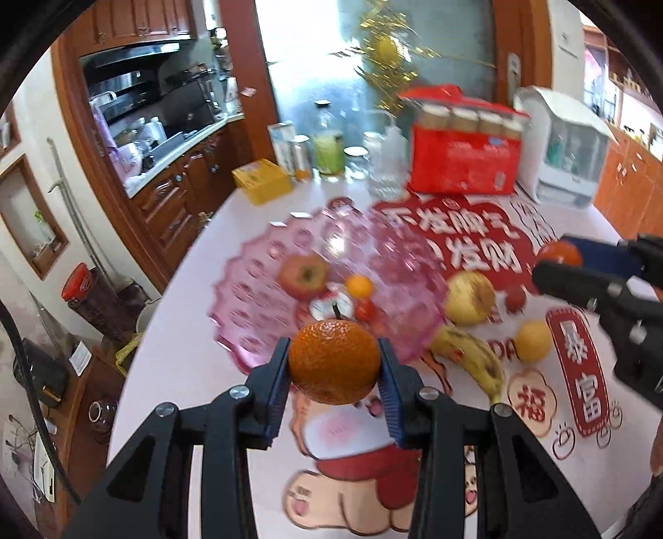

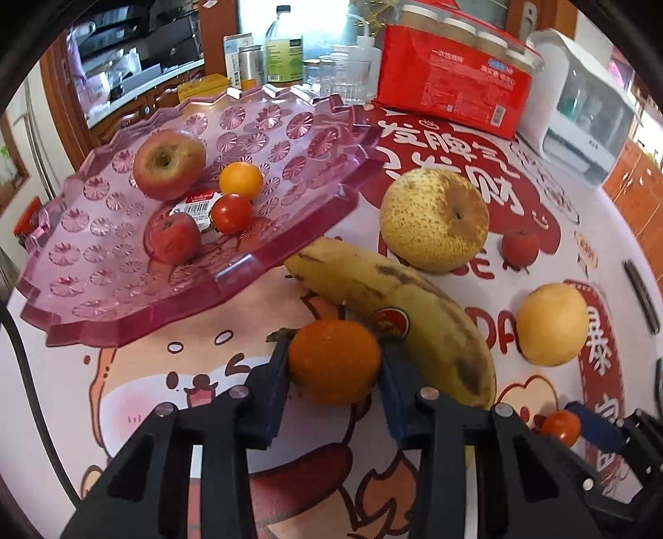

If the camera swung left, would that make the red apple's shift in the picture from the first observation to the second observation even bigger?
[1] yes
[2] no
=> [2]
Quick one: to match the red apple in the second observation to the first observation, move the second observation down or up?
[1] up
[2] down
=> [2]
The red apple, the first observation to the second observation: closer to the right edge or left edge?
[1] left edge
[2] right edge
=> [1]
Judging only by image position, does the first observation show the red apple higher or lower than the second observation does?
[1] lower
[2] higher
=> [1]
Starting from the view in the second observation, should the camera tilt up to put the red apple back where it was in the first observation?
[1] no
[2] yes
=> [2]
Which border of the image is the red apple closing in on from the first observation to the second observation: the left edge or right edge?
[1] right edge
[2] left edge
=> [2]
